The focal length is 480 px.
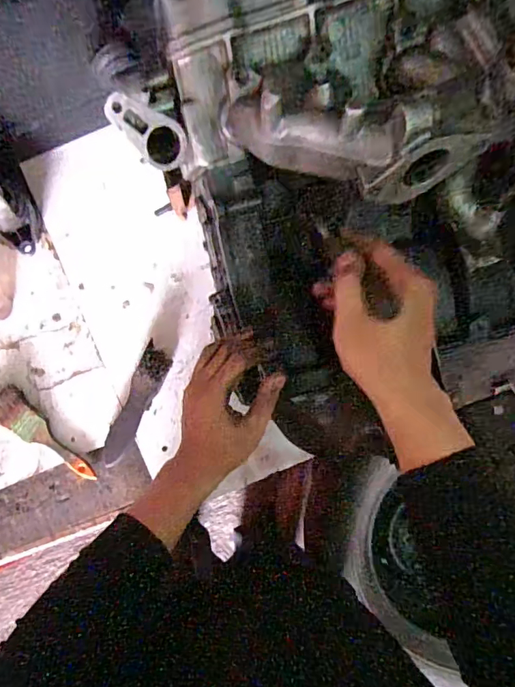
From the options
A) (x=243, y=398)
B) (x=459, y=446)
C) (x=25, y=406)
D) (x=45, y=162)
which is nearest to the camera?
(x=459, y=446)

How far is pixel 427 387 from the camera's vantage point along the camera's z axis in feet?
1.303

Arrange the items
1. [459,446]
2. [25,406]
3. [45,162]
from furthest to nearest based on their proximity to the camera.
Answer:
[45,162], [25,406], [459,446]

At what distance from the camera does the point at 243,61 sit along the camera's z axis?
464 mm

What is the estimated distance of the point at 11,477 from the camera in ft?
2.035

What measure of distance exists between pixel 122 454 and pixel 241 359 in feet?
1.009

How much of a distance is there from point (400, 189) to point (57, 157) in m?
0.531

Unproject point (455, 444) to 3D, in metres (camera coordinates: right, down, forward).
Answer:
(0.149, 0.085, 0.391)

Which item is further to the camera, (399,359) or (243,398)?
(243,398)

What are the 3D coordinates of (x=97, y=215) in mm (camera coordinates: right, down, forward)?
(-241, -177, 718)

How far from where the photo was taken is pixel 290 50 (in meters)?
0.473

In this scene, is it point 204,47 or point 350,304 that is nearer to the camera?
point 350,304

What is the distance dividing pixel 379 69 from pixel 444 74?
0.054 meters

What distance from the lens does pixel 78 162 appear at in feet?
2.463

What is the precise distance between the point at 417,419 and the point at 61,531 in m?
0.521

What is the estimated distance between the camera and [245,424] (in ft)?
1.469

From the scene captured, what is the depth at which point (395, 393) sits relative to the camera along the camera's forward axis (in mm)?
396

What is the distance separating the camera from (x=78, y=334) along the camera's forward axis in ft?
2.247

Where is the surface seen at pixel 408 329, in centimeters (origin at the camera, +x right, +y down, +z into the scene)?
(11.0, -0.3, 39.5)

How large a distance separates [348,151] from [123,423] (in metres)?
0.439

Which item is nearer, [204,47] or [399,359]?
[399,359]

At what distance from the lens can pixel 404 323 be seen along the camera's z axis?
395 millimetres

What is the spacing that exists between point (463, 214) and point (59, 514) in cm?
61.0
